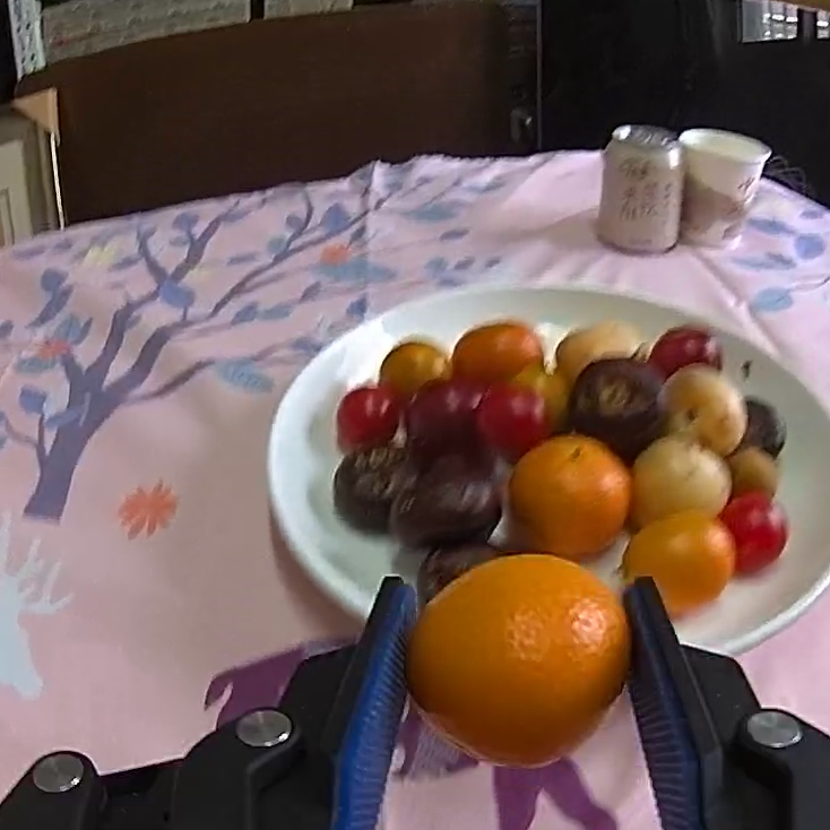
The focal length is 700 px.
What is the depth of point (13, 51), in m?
0.879
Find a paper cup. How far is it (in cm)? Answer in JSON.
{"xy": [724, 164], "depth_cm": 49.2}
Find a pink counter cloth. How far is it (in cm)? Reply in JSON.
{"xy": [26, 547], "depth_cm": 26.1}
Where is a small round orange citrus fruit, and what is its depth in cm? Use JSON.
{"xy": [522, 649], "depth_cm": 9.8}
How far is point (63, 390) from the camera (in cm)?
36.3
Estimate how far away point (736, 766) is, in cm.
7.4
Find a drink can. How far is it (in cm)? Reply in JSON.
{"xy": [641, 164], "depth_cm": 48.7}
